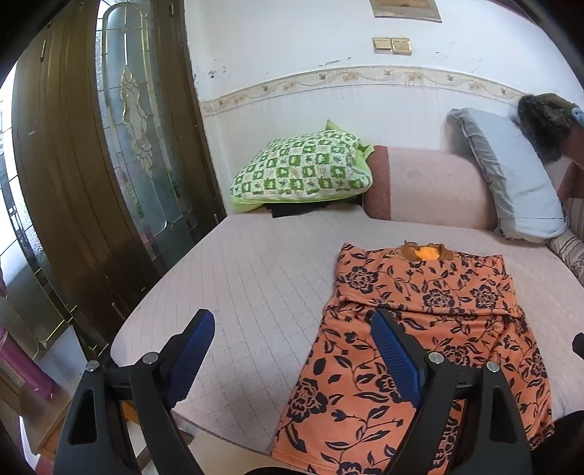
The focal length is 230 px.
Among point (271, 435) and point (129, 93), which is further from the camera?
point (129, 93)

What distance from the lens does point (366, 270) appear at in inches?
18.64

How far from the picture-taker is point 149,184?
84.3cm

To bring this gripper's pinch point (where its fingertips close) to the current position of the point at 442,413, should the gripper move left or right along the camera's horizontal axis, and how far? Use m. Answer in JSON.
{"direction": "right", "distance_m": 0.044}

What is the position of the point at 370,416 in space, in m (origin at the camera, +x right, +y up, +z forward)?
(0.106, -0.223, 0.230)

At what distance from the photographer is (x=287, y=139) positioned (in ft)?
2.600

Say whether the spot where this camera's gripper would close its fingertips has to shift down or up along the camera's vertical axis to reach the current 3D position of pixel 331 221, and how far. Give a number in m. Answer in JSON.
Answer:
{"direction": "up", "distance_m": 0.134}

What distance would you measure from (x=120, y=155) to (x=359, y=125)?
3.454 ft

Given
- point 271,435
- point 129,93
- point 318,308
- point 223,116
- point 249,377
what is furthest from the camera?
point 223,116

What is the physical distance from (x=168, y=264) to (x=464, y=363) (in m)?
1.173

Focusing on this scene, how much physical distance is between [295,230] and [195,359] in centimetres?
63.5

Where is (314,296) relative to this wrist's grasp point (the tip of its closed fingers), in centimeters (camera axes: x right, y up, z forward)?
(4.8, -6.0, 33.1)

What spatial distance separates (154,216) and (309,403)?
99.2 centimetres

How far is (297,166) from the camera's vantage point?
67.6 centimetres

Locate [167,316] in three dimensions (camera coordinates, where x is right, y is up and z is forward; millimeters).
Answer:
(-294, -155, 460)

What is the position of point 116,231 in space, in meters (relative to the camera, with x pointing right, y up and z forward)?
(-0.710, 0.080, 0.708)

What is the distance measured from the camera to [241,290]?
0.512 meters

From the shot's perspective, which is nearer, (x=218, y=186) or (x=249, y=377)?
(x=249, y=377)

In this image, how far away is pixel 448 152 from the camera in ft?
2.473

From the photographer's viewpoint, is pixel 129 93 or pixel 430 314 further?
pixel 129 93

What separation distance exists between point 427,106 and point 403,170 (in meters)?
0.404

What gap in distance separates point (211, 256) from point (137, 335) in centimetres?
32.9

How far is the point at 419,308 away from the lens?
14.20 inches

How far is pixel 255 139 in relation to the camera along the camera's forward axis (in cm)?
109.5

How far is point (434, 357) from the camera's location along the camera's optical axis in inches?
2.63

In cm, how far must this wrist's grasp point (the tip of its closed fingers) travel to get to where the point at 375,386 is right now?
24.4

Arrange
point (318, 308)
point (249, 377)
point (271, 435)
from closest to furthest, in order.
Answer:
point (271, 435), point (249, 377), point (318, 308)
